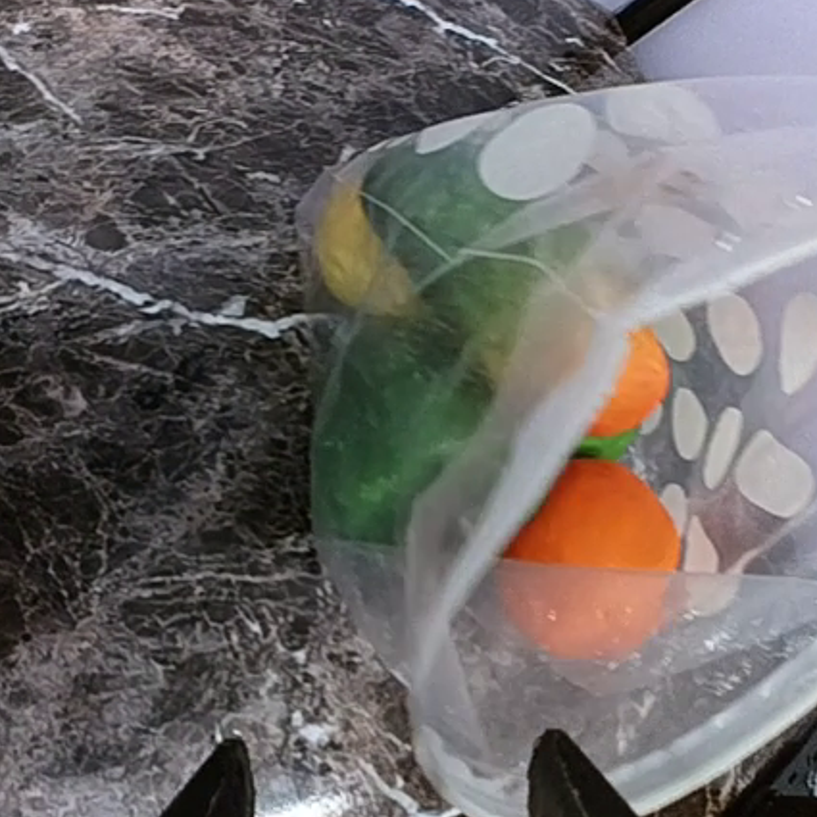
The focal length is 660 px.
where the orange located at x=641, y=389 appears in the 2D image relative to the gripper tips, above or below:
above
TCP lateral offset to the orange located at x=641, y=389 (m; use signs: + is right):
+0.083
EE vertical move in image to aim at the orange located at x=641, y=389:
up
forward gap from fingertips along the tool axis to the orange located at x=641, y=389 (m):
0.131
